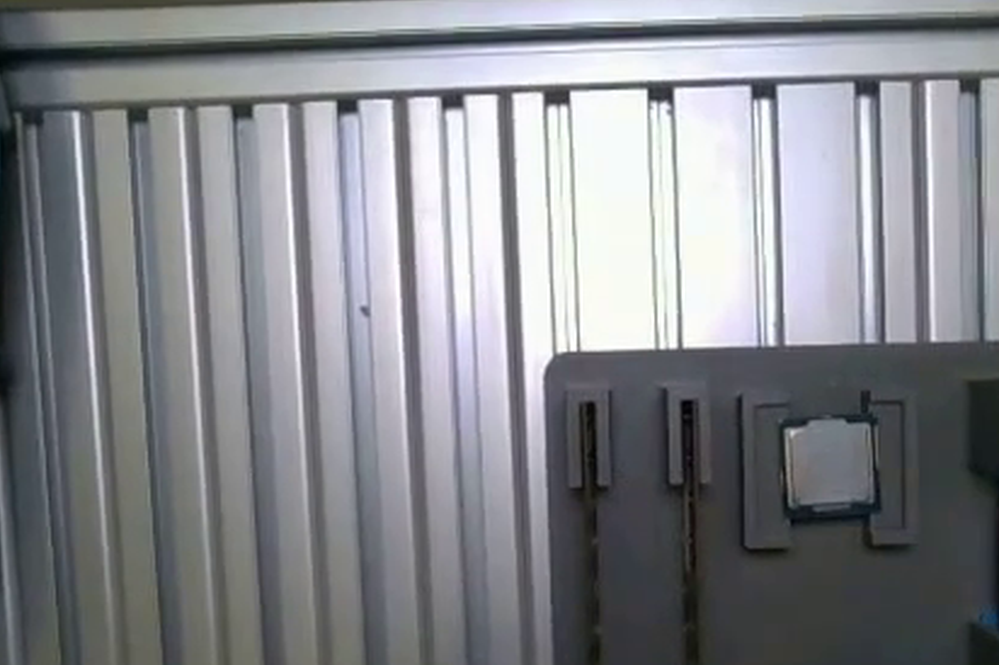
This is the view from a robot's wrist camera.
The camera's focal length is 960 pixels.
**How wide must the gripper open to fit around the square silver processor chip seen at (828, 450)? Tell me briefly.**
Roughly 3 cm.

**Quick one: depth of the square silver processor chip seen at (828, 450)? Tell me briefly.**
It's roughly 35 cm from the lens.

